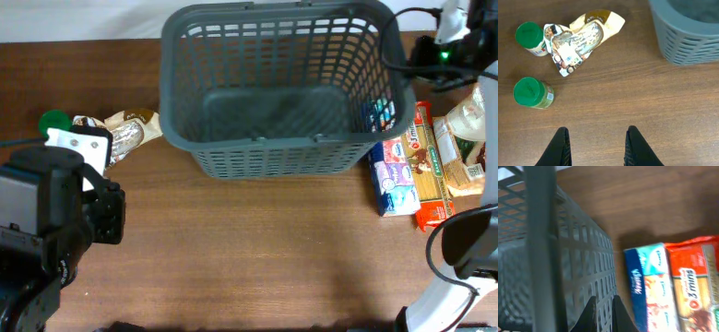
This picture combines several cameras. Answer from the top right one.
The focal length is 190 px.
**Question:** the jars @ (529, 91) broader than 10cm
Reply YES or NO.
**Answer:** NO

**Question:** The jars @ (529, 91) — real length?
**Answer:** Roughly 9.9cm

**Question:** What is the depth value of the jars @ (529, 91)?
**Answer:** Roughly 43.4cm

